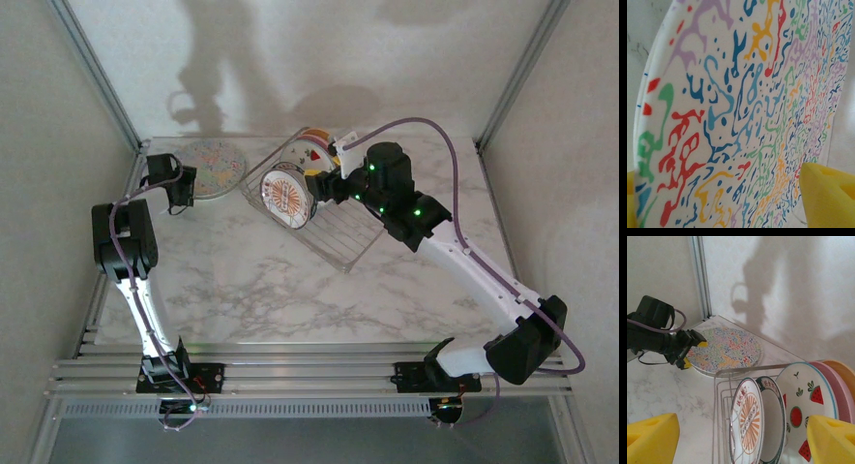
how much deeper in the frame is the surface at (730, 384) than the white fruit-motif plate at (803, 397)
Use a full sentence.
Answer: In this image, the surface at (730, 384) is behind the white fruit-motif plate at (803, 397) by roughly 17.9 centimeters.
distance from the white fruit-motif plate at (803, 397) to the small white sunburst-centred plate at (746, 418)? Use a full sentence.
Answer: The white fruit-motif plate at (803, 397) and the small white sunburst-centred plate at (746, 418) are 11.9 centimeters apart.
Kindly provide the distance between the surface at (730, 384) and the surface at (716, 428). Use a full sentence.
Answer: The distance from the surface at (730, 384) to the surface at (716, 428) is 12.8 centimeters.
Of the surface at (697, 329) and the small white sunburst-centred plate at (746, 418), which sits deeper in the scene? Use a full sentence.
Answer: Of the surface at (697, 329) and the small white sunburst-centred plate at (746, 418), the more remote from the camera is the surface at (697, 329).
